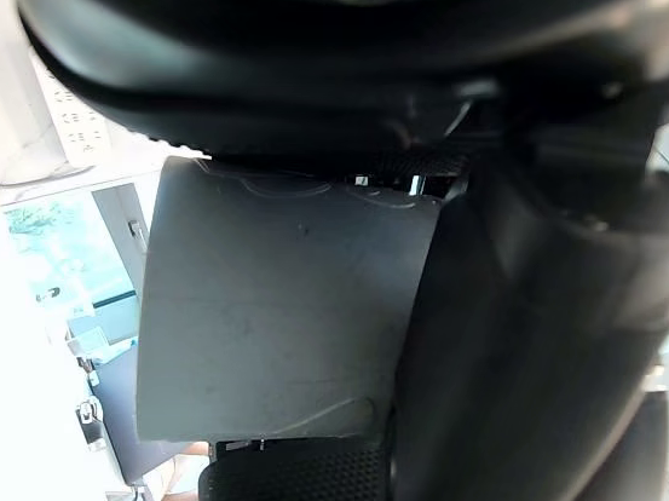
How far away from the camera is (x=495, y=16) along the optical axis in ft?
0.13

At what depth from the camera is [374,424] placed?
0.07m

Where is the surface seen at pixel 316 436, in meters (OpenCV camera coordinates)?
(-0.004, 0.038, 0.072)

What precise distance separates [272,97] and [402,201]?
39mm

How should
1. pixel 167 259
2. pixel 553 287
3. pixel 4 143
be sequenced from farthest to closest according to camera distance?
pixel 4 143, pixel 167 259, pixel 553 287

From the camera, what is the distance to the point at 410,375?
0.221 ft

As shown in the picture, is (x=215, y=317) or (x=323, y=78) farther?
(x=215, y=317)

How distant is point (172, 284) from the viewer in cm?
6.7

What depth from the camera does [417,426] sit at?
6.2 cm

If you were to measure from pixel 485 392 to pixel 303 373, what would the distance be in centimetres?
3.5

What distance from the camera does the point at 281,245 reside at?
0.07 metres

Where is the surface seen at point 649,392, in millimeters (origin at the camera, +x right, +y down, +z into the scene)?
(44, 20, 47)

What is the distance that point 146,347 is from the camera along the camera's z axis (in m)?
0.07

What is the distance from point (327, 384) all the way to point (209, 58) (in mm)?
58

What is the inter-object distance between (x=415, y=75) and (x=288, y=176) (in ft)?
0.12

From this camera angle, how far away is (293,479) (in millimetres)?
124

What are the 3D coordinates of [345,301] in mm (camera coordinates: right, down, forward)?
(2, 10, 72)

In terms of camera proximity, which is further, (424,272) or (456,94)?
(424,272)

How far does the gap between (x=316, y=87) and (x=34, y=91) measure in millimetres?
742

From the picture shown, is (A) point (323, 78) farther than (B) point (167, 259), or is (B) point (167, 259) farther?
(B) point (167, 259)

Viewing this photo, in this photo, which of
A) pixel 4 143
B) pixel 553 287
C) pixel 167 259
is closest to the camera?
pixel 553 287

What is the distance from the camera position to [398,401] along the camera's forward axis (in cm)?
7.0

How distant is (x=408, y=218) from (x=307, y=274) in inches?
0.98
